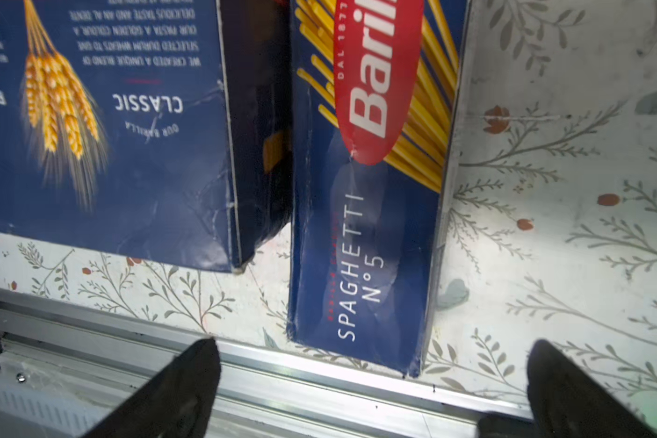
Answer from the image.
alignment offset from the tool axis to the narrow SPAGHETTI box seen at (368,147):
Left: 0 mm, then up: 42 mm
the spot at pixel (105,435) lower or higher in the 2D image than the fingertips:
Lower
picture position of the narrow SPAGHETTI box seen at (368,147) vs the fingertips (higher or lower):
Higher
